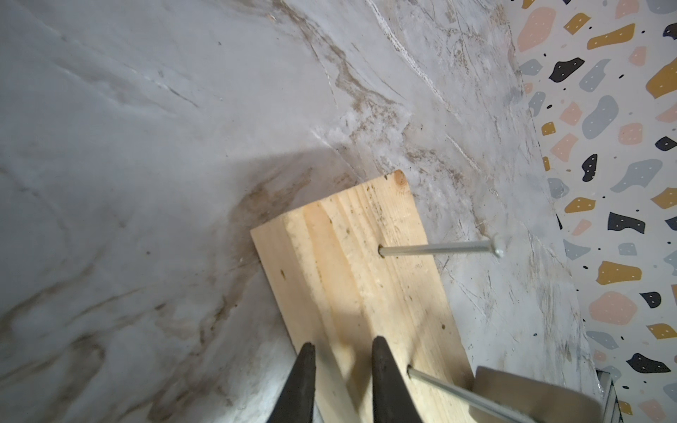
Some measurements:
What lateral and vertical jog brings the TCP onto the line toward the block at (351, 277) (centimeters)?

Getting the TCP in line with the block at (351, 277) takes 0.7 cm to the right and 2.4 cm up.

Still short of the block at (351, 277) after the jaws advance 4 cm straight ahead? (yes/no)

No.

